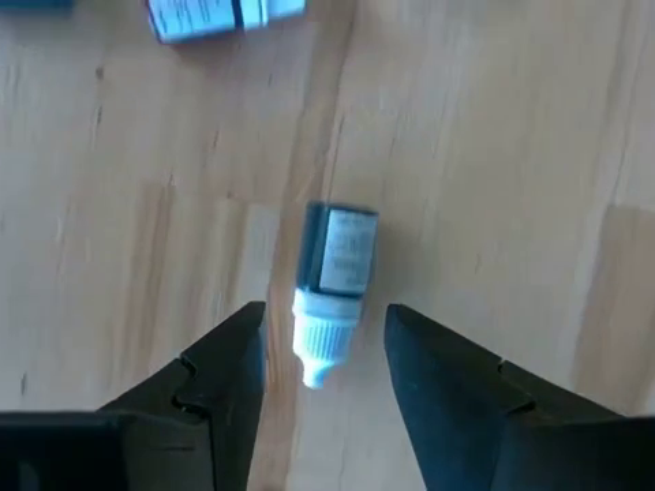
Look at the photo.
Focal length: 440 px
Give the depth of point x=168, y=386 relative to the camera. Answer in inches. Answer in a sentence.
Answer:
That's 2.4 in.
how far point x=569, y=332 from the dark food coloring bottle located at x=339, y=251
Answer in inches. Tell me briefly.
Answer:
Around 3.0 in.
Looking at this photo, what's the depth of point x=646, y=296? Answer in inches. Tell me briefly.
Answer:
5.4 in.
